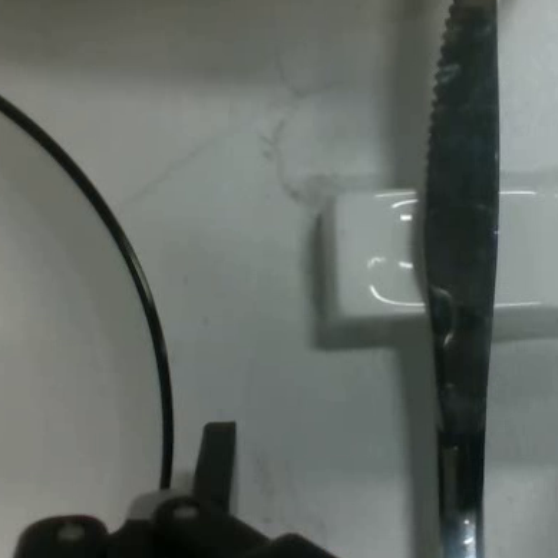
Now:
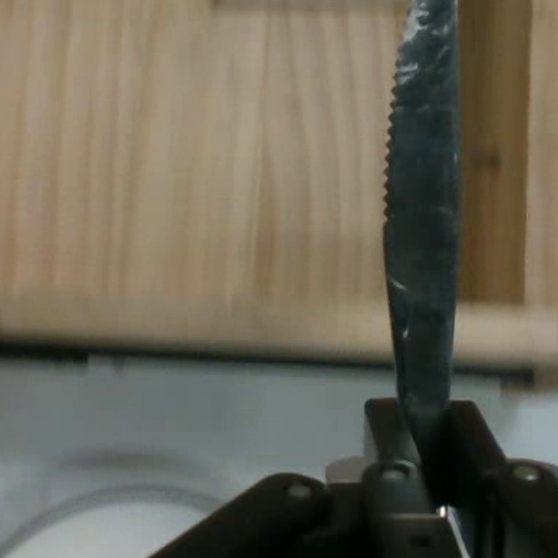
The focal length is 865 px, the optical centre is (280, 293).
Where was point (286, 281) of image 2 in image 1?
out of view
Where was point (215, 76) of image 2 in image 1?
out of view
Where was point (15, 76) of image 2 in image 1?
out of view
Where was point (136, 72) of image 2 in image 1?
out of view
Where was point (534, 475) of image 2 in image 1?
on the gripper
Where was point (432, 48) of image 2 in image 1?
moved
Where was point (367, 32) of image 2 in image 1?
out of view
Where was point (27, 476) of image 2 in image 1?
out of view
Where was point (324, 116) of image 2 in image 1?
out of view
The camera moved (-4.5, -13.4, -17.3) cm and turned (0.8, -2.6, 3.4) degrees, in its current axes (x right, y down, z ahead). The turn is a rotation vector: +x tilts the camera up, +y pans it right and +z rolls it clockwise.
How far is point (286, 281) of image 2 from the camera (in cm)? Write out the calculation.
In image 1: out of view, so can't triangulate
Estimated depth ~ 40.7 cm
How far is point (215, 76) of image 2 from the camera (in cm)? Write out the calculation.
In image 1: out of view, so can't triangulate
Estimated depth ~ 42.1 cm
